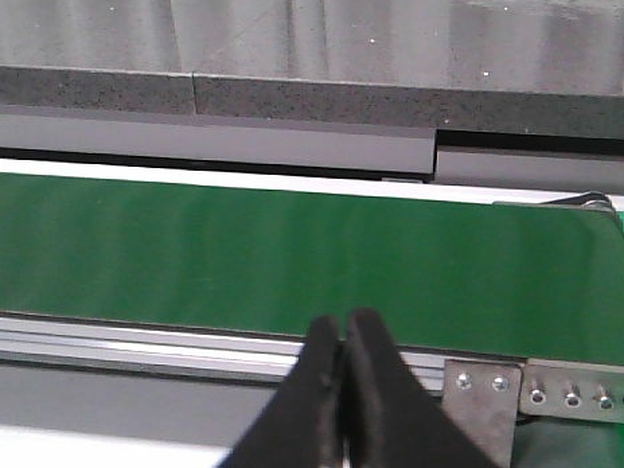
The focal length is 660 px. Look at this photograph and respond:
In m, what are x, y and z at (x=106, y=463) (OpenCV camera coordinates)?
(-0.100, 0.112, 0.341)

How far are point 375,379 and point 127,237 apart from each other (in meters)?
0.32

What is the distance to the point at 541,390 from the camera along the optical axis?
0.30 metres

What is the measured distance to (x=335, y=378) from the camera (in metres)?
0.09

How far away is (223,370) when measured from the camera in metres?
0.32

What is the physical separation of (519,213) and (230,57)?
35.3 centimetres

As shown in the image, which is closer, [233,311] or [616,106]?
[233,311]

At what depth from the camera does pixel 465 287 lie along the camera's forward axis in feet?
1.13

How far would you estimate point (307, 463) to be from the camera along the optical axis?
0.238ft

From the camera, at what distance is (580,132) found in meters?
0.56

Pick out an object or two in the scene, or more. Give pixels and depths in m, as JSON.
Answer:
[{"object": "long green conveyor belt", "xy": [264, 260], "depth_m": 0.367}]

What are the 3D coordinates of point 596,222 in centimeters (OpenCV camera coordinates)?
(17.5, -0.7, 40.2)

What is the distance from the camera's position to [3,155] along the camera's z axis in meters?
0.67

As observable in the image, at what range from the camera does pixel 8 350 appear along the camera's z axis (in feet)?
1.10

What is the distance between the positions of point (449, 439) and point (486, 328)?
0.25 m

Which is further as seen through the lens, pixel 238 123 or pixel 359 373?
pixel 238 123

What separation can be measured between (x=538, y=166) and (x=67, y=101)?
17.27 inches

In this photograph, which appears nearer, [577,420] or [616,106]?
[577,420]
